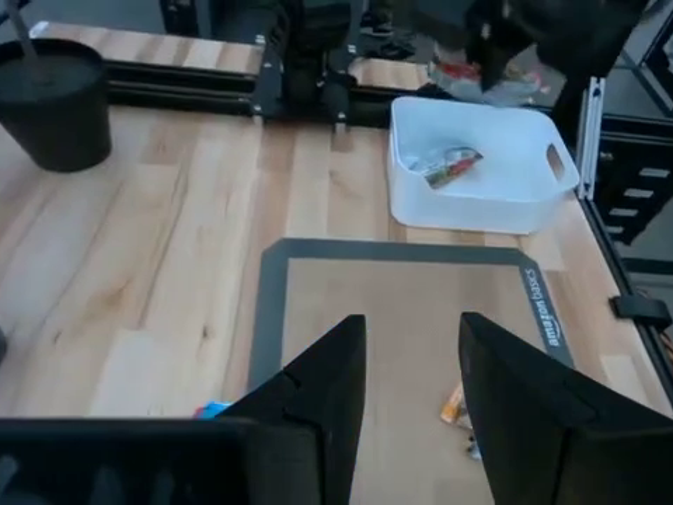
Question: Check whether the surface at <237, 98> lies at a greater depth than the surface at <655, 345>. (yes/no)
Answer: yes

Question: Relative to the camera, is the surface at <250, 413> farther off than the surface at <631, 100>? (yes/no)
Answer: no

Question: So which is further, the surface at <323, 326> or the surface at <574, 383>?
Answer: the surface at <323, 326>

Question: Not the pixel distance, the real one: how far is the surface at <396, 446> from the surface at <237, 98>?
Answer: 47.5cm

Question: Could you estimate how far the surface at <396, 446> is from the camera?
Answer: 35.3cm

Question: Based on this photo, what's the distance between the surface at <574, 383> and the surface at <250, 413>?
Answer: 4.8cm

